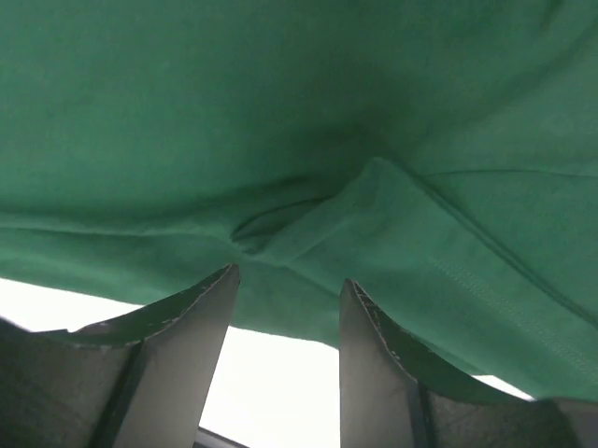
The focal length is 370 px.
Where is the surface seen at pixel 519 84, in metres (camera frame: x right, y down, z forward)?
(0.086, -0.057, 0.142)

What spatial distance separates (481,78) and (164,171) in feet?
0.473

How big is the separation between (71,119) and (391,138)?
147mm

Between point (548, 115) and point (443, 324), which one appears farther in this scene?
point (443, 324)

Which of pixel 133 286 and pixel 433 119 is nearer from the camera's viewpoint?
pixel 433 119

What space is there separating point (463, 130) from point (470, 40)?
0.034m

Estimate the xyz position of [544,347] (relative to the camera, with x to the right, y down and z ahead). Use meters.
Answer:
(0.130, 0.063, 0.192)

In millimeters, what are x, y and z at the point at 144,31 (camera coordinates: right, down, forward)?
(-63, -80, 147)

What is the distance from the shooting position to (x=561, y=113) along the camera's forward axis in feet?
0.470

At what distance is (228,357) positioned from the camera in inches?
9.25

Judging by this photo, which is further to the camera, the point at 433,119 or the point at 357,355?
the point at 433,119

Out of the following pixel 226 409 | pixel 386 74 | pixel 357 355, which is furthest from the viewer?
pixel 226 409

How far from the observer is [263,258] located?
7.15 inches

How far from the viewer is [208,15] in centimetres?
14.2

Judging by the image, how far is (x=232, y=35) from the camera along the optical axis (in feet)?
0.475

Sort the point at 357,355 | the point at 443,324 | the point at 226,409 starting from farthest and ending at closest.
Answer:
the point at 226,409 → the point at 443,324 → the point at 357,355

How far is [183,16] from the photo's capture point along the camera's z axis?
0.469ft

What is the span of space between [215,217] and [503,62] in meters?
0.141

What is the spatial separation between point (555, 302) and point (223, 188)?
0.174 metres

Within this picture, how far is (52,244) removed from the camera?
0.662ft

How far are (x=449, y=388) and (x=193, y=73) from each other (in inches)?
5.85

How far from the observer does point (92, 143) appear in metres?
0.172

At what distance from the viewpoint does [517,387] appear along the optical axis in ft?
0.677
